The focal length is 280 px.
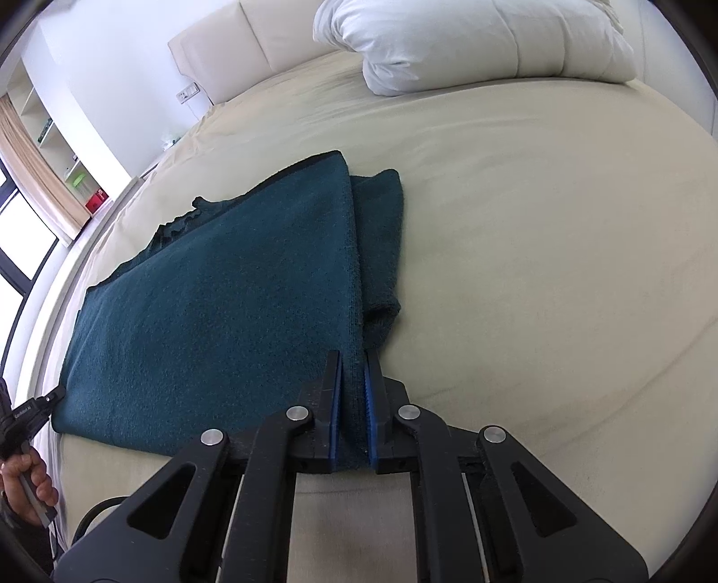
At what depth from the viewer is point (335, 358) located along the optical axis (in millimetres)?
109

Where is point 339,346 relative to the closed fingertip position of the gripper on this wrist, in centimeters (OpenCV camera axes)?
(-0.7, -0.9, 0.2)

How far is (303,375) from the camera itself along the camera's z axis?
0.13 metres

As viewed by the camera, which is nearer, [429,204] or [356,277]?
[356,277]

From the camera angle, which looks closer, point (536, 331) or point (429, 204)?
point (536, 331)

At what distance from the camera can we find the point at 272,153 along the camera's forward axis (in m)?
0.35

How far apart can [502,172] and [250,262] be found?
0.694 ft

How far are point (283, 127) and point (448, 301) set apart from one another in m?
0.44

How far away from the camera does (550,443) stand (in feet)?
0.28

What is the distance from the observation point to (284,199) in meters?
0.23

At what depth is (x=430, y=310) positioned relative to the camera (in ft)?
0.48

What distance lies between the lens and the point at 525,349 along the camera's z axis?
11.5cm

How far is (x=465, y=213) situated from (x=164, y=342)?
247mm

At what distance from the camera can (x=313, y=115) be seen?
417 millimetres

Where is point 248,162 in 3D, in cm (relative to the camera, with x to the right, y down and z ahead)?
(-15.2, -18.5, 36.1)

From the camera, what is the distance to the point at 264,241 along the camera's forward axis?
0.20m

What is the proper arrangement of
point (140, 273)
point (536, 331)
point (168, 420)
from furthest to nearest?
1. point (140, 273)
2. point (168, 420)
3. point (536, 331)

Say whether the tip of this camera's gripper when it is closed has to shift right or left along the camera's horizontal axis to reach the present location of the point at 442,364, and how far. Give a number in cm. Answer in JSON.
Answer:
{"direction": "right", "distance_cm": 4.3}

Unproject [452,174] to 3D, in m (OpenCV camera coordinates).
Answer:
(0.083, -0.094, 0.205)

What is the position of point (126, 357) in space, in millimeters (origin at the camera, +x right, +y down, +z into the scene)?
(-211, 65, 191)

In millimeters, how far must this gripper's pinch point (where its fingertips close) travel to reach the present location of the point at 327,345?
16

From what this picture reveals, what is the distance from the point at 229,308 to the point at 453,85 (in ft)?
1.39

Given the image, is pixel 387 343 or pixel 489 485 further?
pixel 387 343

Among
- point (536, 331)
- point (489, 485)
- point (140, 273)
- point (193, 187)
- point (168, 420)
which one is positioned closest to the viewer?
point (489, 485)

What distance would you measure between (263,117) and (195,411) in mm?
653

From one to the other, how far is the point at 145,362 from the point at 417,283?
22.1 centimetres

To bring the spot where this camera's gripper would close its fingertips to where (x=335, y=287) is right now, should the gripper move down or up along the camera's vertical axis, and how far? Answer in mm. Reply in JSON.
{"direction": "up", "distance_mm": 37}
